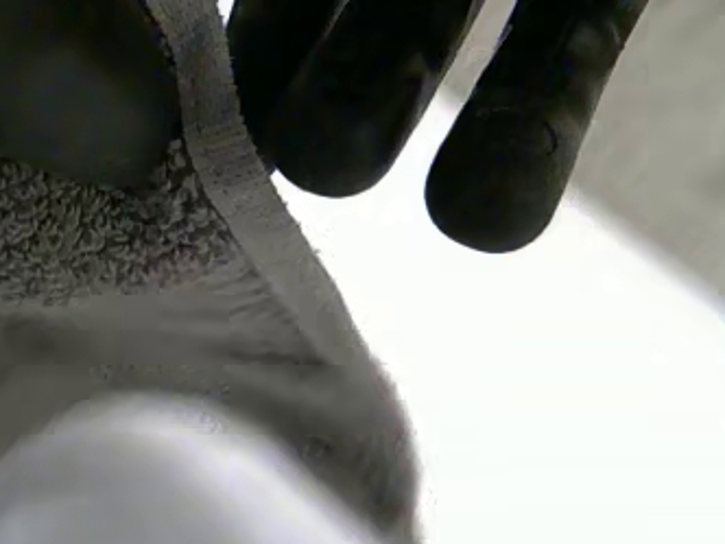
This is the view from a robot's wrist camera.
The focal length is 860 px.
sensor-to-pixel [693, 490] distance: 0.399 m
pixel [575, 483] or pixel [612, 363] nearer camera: pixel [575, 483]
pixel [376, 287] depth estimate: 0.391 m
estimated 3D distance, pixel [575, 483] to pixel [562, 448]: 0.019 m
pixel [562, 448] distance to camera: 0.370 m
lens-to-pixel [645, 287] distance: 0.582 m
